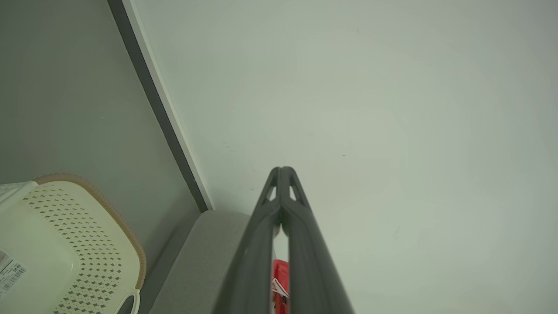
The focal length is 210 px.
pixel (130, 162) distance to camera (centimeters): 58.2
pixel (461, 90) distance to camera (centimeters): 55.7
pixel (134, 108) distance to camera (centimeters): 59.5
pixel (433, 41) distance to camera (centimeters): 50.4
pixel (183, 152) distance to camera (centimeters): 71.6
